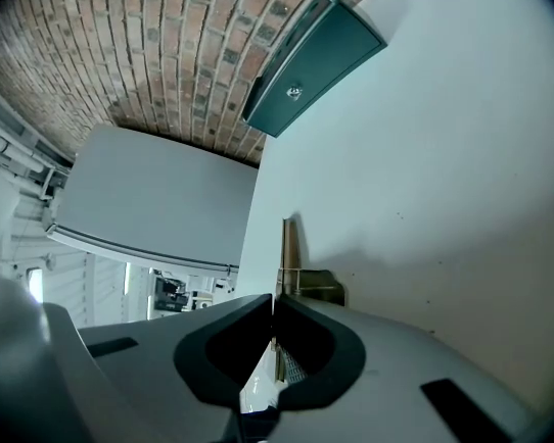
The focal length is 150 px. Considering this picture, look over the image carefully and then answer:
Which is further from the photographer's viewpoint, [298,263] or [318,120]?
[318,120]

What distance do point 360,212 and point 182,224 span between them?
0.643m

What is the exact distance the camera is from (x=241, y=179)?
2.328ft

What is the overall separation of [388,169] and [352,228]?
1.92 inches

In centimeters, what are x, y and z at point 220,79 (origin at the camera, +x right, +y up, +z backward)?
(-17.1, 42.7, -34.6)

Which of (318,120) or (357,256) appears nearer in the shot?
(357,256)

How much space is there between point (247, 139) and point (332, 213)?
64.3cm

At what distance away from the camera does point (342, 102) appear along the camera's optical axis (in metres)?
0.135

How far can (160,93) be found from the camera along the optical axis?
0.375m

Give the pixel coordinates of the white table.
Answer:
(444,157)

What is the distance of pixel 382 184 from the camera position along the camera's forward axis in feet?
0.298

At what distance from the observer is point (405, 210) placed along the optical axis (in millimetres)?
75

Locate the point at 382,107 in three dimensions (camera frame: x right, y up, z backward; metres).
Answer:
(0.086, 0.093, -0.093)

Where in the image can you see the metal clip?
(288, 249)

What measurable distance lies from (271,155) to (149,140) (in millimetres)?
629

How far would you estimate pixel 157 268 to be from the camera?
50.2cm

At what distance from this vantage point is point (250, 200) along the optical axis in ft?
2.369

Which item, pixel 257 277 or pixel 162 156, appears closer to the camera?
pixel 257 277

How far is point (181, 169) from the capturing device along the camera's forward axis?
581 mm
